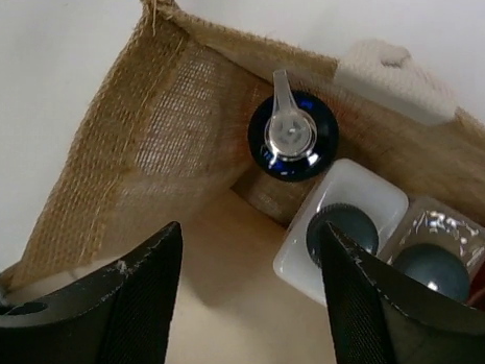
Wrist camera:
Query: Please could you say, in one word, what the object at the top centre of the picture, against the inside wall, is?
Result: Bottle
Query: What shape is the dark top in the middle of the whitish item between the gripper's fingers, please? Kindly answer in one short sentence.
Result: It is round.
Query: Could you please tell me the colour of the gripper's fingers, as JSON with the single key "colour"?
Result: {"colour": "black"}
Query: can u tell if the silver nozzle near [291, 132] is left or right of gripper
Result: Right.
